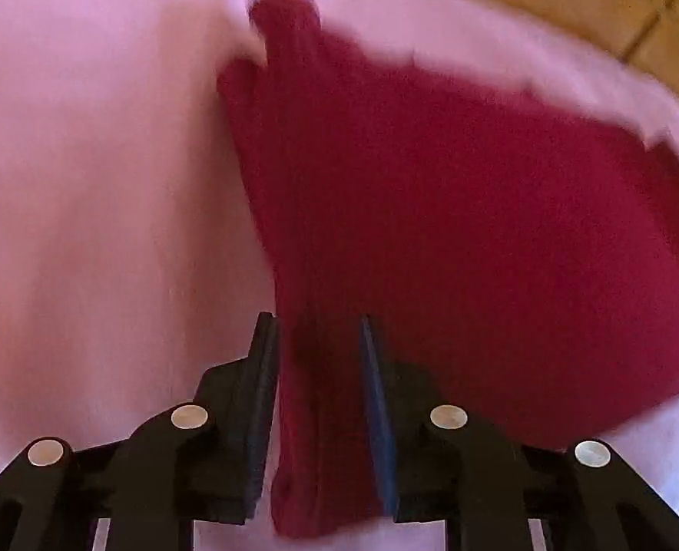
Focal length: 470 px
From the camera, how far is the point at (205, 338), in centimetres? About 17.7 cm from the camera.
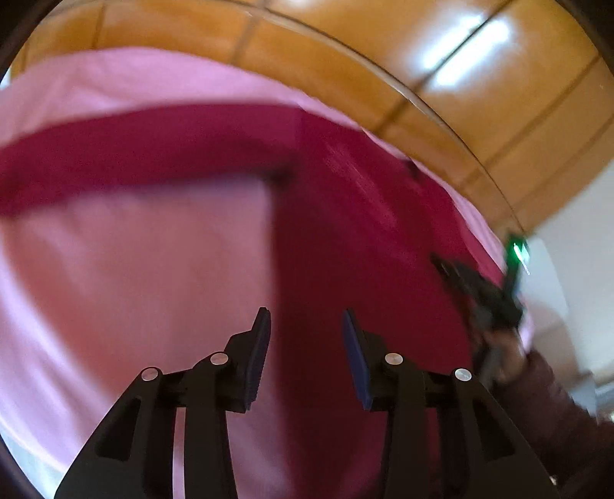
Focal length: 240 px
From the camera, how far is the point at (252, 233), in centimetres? About 19.0 cm from the camera.
